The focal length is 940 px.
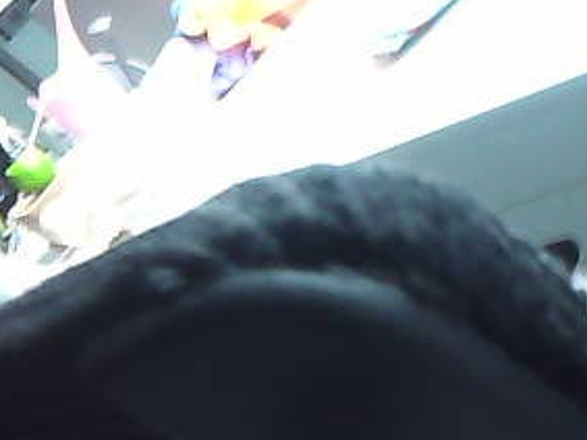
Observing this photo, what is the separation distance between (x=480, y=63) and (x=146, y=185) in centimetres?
90.0

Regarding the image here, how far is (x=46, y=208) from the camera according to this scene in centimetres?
177.4

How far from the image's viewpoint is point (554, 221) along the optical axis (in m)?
1.135

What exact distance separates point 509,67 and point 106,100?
135.6 centimetres

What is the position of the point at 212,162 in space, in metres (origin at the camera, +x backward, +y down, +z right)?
(-1.283, -0.076, -0.107)

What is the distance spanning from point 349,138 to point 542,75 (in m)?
0.274

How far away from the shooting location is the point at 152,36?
208.1cm

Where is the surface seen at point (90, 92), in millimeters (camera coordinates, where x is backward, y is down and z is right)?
(-1938, -254, -400)

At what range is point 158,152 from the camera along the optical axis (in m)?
1.633

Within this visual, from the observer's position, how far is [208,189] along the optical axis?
1196 mm

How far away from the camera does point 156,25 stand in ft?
6.712

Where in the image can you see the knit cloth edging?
(561, 314)

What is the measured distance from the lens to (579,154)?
103.4 cm

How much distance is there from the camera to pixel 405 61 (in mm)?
924

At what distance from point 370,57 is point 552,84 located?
431mm
